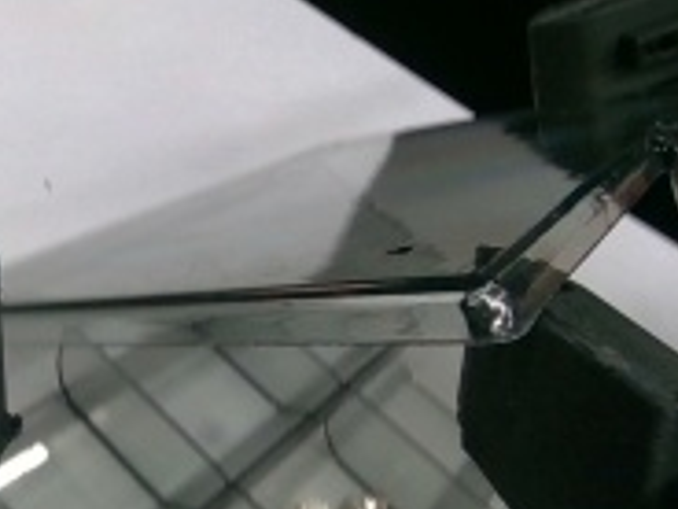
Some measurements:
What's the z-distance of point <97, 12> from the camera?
16.0 inches
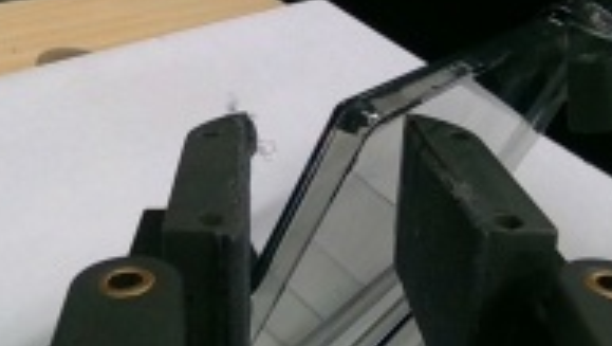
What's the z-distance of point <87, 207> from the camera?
11.7 inches
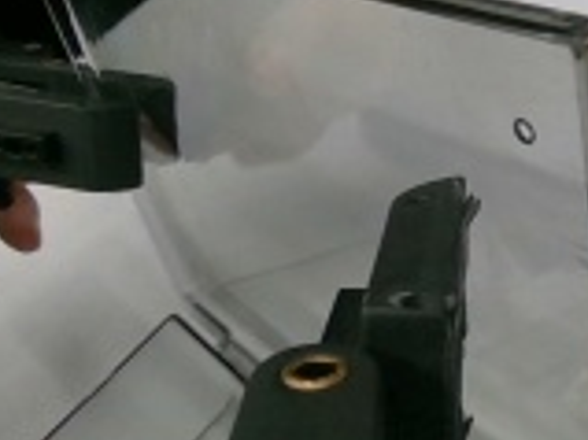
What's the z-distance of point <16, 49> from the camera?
10.8 inches
